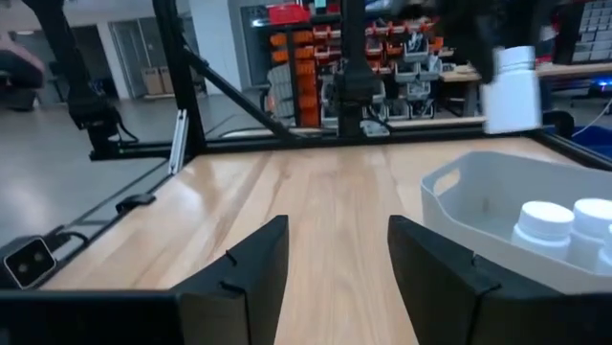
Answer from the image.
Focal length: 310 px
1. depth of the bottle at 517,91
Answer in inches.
10.6 inches
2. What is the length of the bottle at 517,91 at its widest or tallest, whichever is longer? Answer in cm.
7.7 centimetres
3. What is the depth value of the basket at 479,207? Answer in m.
0.389 metres
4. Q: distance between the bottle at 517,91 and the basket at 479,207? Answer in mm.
169 millimetres
